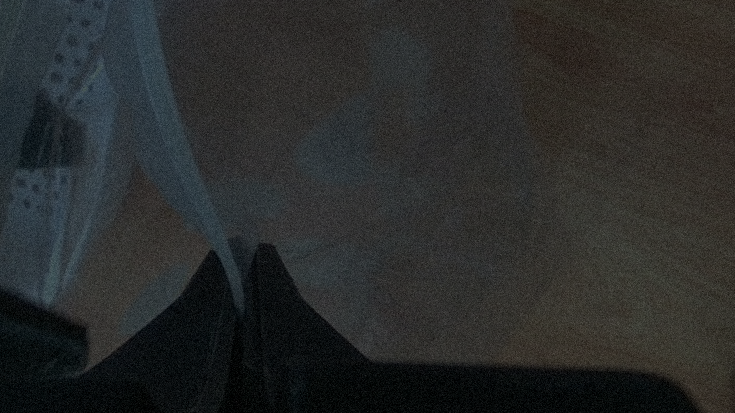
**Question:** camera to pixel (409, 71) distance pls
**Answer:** 30.9 cm

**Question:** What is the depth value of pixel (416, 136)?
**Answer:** 31.2 cm

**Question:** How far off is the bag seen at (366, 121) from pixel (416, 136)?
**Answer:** 2.3 cm

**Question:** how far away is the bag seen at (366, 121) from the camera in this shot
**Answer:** 31.3 cm

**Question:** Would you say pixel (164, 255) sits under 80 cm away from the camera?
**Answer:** Yes

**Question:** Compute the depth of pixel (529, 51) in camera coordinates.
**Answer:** 30.1 cm

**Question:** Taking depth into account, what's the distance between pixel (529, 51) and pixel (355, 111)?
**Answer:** 7.8 cm

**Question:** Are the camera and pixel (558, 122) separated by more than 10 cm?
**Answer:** Yes

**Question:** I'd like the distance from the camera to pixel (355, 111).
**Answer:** 31.3 cm

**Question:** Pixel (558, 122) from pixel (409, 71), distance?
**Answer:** 6.7 cm

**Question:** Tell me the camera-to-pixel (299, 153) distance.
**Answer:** 31.3 cm

